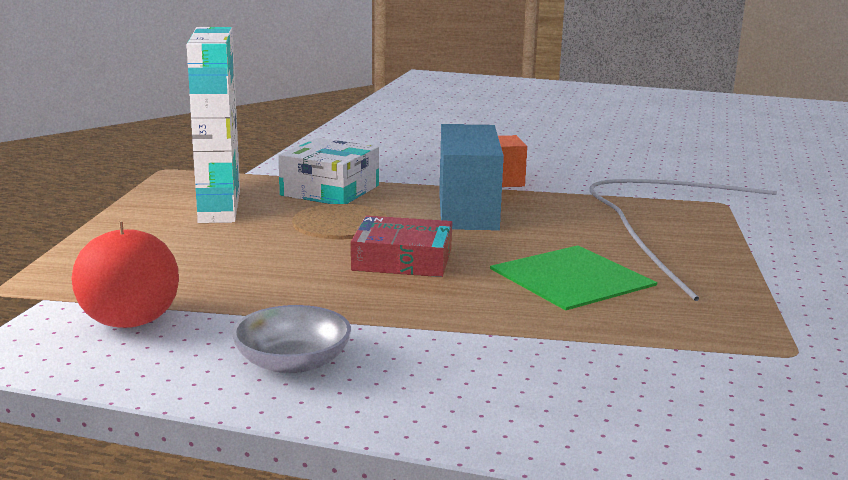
distance from camera to the box seen at [402, 246] (mm): 867
the bowl seen at [291, 337] distance from viewpoint (mm): 745
the surface at [280, 181] distance from lens (mm): 1072
camera-nearest of the surface at [38, 179] and the surface at [608, 470]: surface at [608, 470]
camera depth of the surface at [98, 274] (mm): 726
the surface at [80, 135] z-depth (mm): 4166
depth reading for the surface at [184, 127] (mm): 4328
